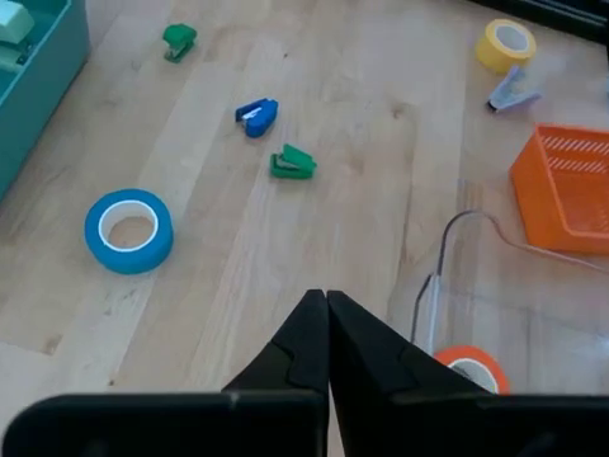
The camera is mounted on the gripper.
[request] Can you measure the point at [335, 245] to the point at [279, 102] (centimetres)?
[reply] About 15.7 centimetres apart.
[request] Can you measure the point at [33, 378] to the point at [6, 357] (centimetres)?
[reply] About 2.4 centimetres apart.
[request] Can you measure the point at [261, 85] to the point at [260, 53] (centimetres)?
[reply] About 4.3 centimetres apart.
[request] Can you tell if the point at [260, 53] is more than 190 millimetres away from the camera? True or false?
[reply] True.
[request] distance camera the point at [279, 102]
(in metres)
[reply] Somewhere near 0.405 metres.
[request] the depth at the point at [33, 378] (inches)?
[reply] Its depth is about 10.4 inches.
